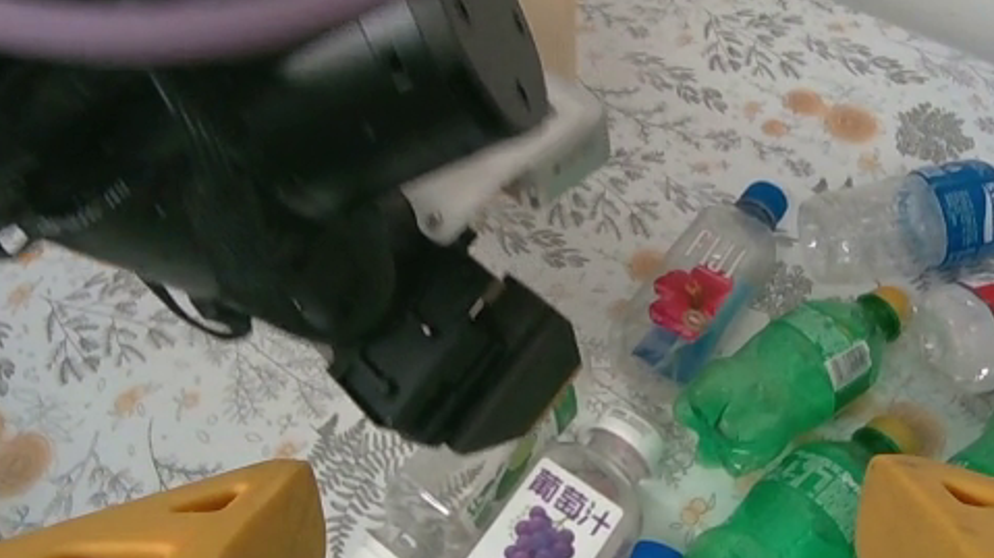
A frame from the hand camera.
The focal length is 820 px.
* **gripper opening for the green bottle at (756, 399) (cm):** 5.8
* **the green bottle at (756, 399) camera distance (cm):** 42.5
